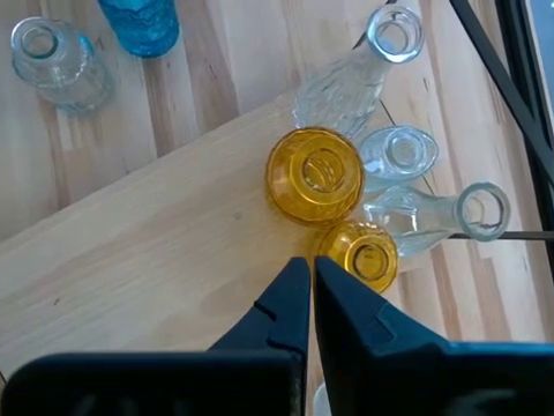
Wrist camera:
> Is the yellow vase at x=315, y=163's center x pixel coordinate less than the blue vase at x=143, y=19's? Format: JSON
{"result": "no"}
> To centre the blue vase at x=143, y=19 in a zoomed-in view, which direction should the view window pan, left or right? Format: JSON
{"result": "left"}
> A horizontal line sweeps up the photo from the bottom edge. Which of the blue vase at x=143, y=19 or the yellow vase at x=315, y=163 does it touch first? Format: JSON
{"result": "the yellow vase"}
